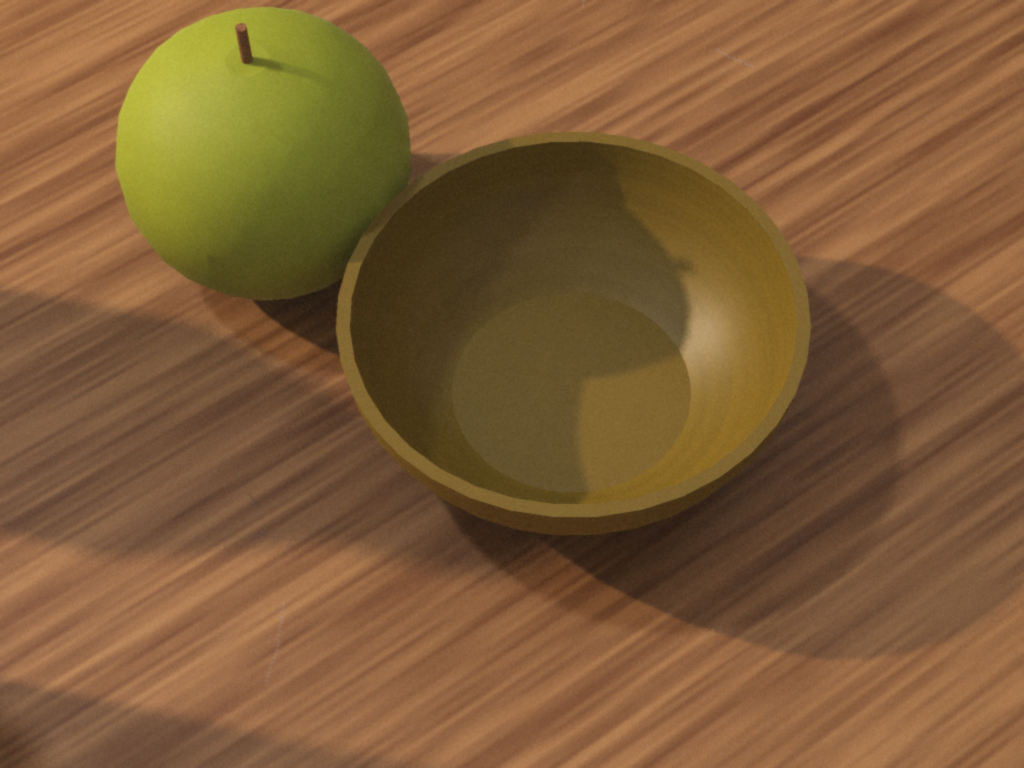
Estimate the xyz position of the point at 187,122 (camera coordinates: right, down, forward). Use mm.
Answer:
(-70, -57, 415)

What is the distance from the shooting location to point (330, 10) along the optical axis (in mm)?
514

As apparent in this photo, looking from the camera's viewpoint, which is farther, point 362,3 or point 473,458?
point 362,3

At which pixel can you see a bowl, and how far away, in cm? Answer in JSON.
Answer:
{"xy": [573, 331], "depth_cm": 45.0}

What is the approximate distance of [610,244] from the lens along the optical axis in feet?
1.490

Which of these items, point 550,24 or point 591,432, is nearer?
point 591,432

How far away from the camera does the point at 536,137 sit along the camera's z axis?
0.443 metres

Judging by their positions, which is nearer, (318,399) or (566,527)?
(566,527)

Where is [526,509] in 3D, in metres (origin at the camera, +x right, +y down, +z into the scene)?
(0.003, 0.025, 0.388)

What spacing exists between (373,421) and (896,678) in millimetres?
123

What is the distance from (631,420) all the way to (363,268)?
70 millimetres

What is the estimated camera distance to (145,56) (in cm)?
50.6

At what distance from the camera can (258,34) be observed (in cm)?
42.5

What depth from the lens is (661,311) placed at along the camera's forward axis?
45.0cm

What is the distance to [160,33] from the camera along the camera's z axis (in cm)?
51.1

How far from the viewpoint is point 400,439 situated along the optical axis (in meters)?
0.398

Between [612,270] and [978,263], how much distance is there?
90mm

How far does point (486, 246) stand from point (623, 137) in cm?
4.1
